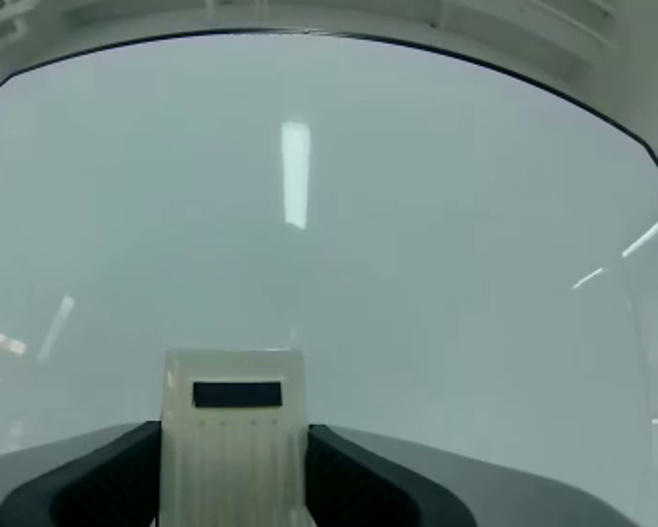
1. Please tell me whether the spot at pixel (306, 503) or the spot at pixel (57, 175) is farther from the camera.
The spot at pixel (57, 175), by depth.
2. What's the depth of the spot at pixel (243, 482) in this frame?
Maybe 7.7 cm.
3. Give me the range from the camera to the board located at (285, 217).
I'd estimate 16.8 cm.
